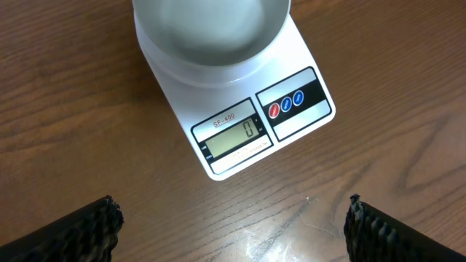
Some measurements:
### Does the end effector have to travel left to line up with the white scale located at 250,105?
No

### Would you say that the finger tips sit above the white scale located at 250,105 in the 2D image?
No

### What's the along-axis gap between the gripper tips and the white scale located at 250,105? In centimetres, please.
15.4 cm

